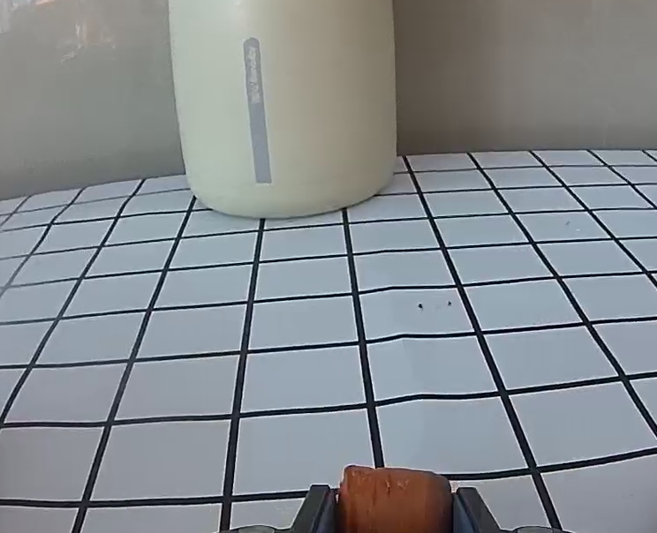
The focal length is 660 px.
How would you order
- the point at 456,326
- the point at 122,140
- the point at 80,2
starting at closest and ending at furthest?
1. the point at 456,326
2. the point at 80,2
3. the point at 122,140

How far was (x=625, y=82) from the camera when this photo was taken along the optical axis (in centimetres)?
47.2

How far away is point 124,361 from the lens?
0.847 ft

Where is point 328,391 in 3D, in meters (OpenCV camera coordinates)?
(0.000, 0.044, 0.232)

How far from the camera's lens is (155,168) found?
497 millimetres

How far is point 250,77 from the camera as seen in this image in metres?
0.335

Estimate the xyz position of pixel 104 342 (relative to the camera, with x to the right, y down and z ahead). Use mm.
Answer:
(-97, 31, 272)

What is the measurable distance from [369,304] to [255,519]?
125mm

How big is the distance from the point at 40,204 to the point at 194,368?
264 millimetres

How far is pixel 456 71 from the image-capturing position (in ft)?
1.548

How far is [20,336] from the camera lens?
283 mm

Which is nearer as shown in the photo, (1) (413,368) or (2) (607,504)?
(2) (607,504)

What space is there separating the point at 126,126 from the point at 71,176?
62 mm

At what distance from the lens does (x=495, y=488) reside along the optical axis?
182 mm

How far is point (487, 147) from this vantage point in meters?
0.495

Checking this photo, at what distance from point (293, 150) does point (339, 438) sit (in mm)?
188

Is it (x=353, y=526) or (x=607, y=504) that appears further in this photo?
(x=607, y=504)

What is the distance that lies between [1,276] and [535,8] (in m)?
0.404

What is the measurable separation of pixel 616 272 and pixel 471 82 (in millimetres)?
229

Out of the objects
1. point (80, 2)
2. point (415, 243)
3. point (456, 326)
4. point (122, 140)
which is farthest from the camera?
point (122, 140)

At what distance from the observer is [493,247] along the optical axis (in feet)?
1.073

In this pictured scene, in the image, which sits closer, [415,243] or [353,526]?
[353,526]

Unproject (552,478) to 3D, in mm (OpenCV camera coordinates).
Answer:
(67, 63, 183)
